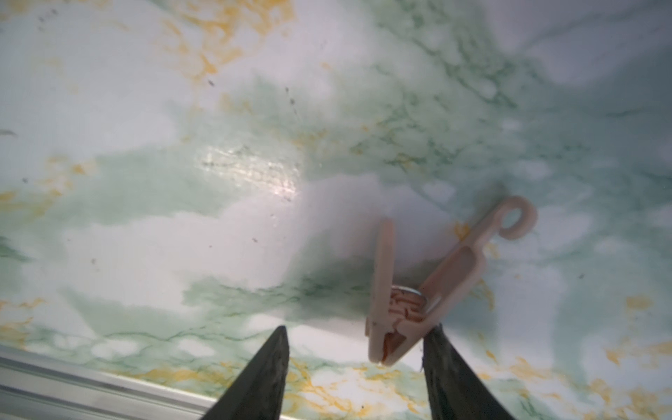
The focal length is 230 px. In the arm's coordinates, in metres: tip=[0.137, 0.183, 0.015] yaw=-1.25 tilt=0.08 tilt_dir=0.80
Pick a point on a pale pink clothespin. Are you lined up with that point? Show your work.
Pale pink clothespin: pixel (435, 275)
Going straight down, the gripper lands at: (351, 321)
Offset right in the image: about 0.033 m
Offset up in the image: about 0.025 m
Image right, in the arm's axes = (cos(yaw), sin(yaw)) = (cos(-1.25), sin(-1.25)) = (0.315, -0.949)
Image up, in the arm's axes = (-sin(yaw), cos(yaw)) = (0.949, 0.315)
Move = offset right * image right + offset up * image up = 0.033 * (0.315, -0.949) + 0.025 * (0.949, 0.315) = (0.034, -0.023) m
New position = tip + move = (0.137, 0.183) + (0.034, -0.023) = (0.171, 0.160) m
Distance to move = sqrt(0.034^2 + (-0.023)^2) = 0.041 m
Lined up (within 0.02 m)? 0.041 >= 0.02, so no
